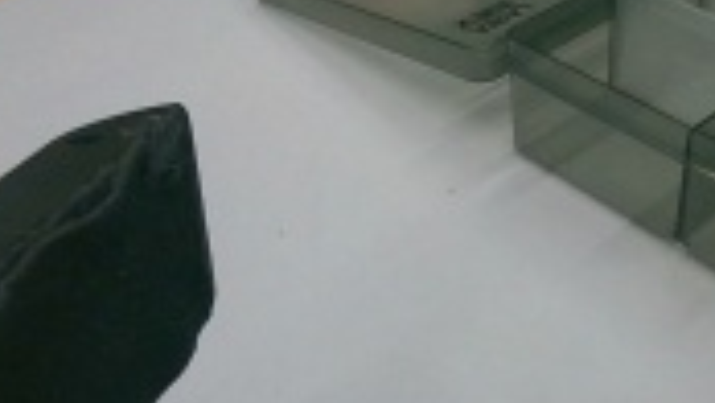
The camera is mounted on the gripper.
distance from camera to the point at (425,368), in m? 0.212 m from the camera.
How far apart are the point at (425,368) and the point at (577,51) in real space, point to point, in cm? roughly 11.2 cm
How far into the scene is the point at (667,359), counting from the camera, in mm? The point at (667,359) sits about 203 mm away.
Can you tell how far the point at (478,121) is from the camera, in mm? Roughly 285 mm.
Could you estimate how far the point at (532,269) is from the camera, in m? Close to 0.232 m.
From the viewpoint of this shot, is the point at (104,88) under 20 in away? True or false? True.
